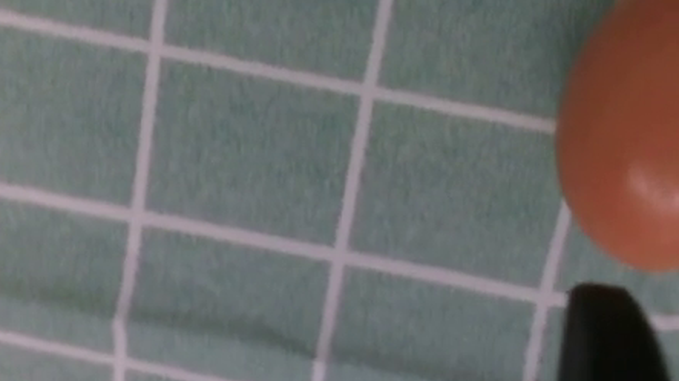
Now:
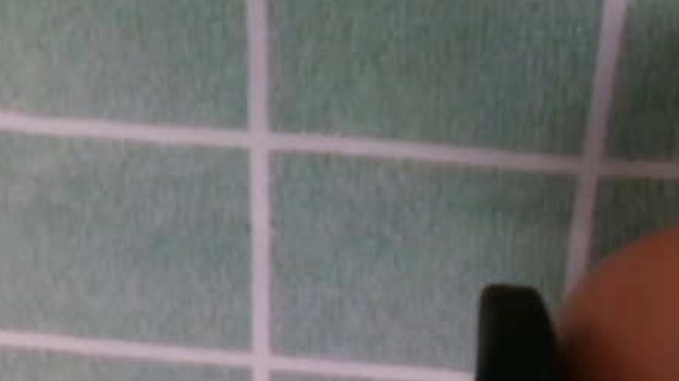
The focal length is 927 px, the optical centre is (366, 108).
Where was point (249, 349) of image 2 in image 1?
[361, 80]
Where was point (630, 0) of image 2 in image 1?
out of view
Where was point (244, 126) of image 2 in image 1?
out of view
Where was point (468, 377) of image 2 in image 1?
[521, 117]
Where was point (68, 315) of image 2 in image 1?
[230, 37]
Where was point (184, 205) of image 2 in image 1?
out of view
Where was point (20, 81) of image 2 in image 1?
out of view
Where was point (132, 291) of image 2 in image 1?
[284, 21]
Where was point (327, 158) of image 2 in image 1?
out of view
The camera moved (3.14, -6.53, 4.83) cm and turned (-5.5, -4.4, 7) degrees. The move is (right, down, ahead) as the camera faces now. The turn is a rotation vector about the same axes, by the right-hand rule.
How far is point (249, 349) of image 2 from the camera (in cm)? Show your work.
Match in image 1: (361, 80)
Lens distortion: small
Corrected for the turn = (361, 80) rotated by (5.5, 4.4, -7) degrees = (424, -13)
Parallax in y = -13 − 349 = -362 px
Pixels from centre = -13 − 108 = -121 px
Depth = (focal length × move down − pixels from centre × move ahead) / parallax = (927 × (-6.53) − (-121) × 4.83) / (-362) = (-6053.31 − (-584.43)) / (-362) = -5468.88 / (-362) = 15.1 cm
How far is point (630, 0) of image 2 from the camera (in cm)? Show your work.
Match in image 1: out of view, so can't triangulate
Depth by eye ≈ 12.3 cm
